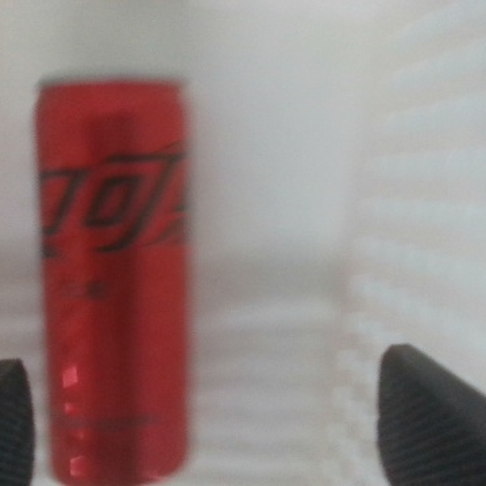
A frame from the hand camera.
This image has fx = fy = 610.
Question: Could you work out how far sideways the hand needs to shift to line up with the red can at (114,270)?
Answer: 0.029 m to the left

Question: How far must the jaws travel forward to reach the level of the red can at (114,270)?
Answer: 0.078 m

